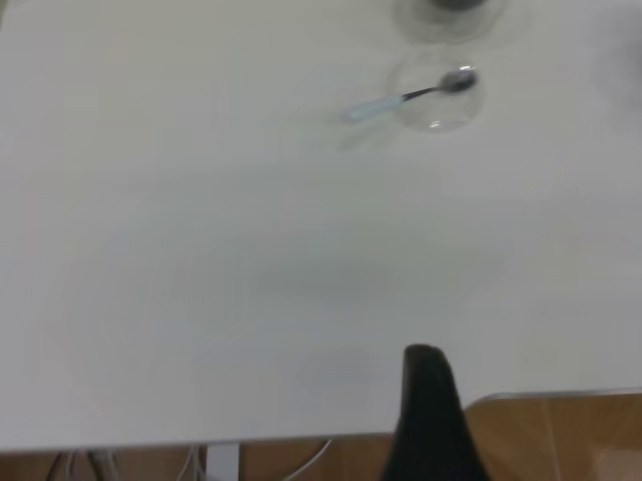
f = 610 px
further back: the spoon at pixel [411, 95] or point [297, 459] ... point [297, 459]
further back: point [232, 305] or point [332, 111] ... point [332, 111]
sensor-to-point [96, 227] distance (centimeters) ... 52.5
